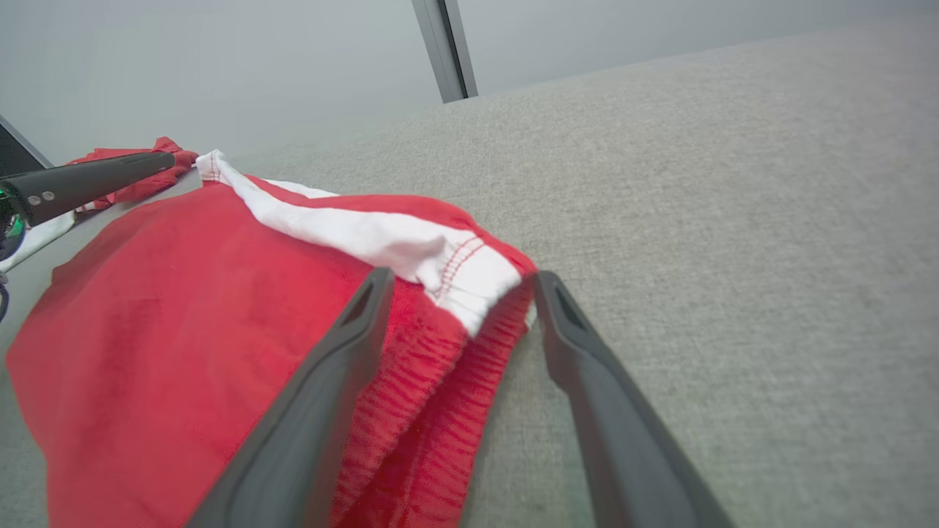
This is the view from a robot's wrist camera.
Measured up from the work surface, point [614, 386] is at 1.5 in.
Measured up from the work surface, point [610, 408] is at 1.5 in.
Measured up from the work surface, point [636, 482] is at 1.6 in.
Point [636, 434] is 1.5 in above the work surface.
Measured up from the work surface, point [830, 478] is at 0.0 in.
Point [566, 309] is 1.3 in above the work surface.
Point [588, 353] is 1.4 in above the work surface.
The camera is 4.3 in above the work surface.
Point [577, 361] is 1.4 in above the work surface.
